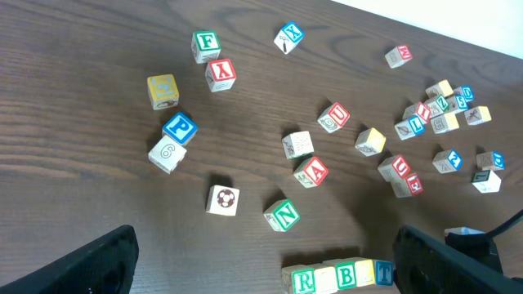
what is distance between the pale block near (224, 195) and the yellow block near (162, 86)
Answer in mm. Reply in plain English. The vector from the pale block near (224, 195) to the yellow block near (162, 86) has a length of 147 mm.
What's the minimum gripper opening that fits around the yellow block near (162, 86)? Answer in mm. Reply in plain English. The width across the yellow block near (162, 86) works out to 30 mm.
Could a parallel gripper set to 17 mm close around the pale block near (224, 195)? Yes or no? No
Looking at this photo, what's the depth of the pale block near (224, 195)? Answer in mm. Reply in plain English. Looking through the camera, the pale block near (224, 195) is about 305 mm away.
